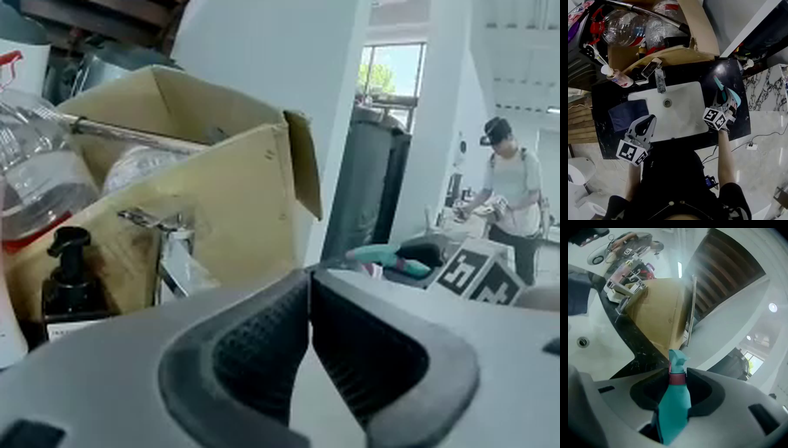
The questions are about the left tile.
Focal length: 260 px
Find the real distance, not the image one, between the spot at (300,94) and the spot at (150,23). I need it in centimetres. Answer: Measured in 3D, the distance from the spot at (300,94) to the spot at (150,23) is 150.8 cm.
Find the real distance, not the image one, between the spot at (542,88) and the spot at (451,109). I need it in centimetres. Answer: Measured in 3D, the distance from the spot at (542,88) to the spot at (451,109) is 349.2 cm.
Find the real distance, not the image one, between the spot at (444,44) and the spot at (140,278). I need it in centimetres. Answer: Measured in 3D, the distance from the spot at (444,44) to the spot at (140,278) is 177.2 cm.
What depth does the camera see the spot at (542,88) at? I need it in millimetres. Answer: Along the camera's viewing axis, the spot at (542,88) is 2488 mm out.
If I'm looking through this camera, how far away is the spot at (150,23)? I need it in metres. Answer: From the viewpoint of this photo, the spot at (150,23) is 1.449 m away.
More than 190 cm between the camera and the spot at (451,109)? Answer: no
